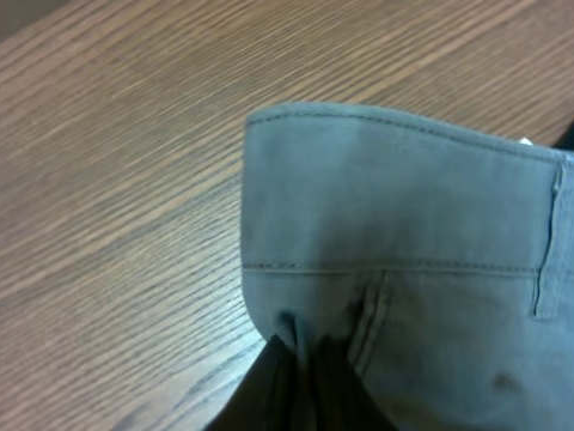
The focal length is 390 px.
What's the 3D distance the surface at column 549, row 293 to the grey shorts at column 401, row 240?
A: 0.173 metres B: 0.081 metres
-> B
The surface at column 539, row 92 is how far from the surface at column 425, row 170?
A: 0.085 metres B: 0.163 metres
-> A
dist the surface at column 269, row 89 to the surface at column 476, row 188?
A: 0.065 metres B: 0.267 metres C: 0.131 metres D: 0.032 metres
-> C
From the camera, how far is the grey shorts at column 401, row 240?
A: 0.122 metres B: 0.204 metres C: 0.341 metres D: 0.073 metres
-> B
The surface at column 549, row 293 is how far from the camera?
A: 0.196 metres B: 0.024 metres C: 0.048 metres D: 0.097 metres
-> A
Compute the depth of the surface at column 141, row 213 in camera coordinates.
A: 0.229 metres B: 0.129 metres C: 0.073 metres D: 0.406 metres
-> A
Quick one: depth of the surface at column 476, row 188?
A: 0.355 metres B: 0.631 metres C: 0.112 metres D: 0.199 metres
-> D
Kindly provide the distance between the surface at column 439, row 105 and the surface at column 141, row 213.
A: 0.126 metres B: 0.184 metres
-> B
